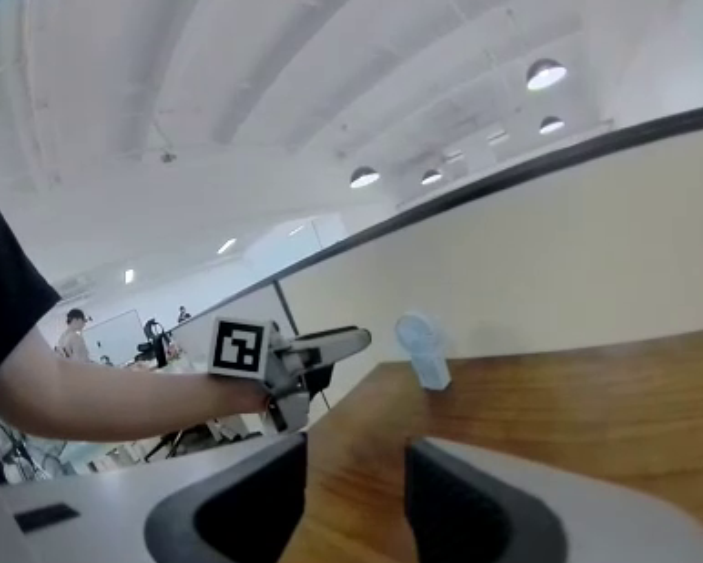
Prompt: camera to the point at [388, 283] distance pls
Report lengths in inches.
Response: 20.8 inches.

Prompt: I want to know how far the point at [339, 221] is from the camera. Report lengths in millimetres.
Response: 6207 millimetres.

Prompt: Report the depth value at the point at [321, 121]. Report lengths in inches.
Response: 167.8 inches.

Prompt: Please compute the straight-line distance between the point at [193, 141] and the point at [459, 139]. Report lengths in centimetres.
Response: 525.8 centimetres.

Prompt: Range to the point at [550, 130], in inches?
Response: 172.1 inches.

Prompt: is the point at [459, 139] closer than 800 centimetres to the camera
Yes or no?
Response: Yes.

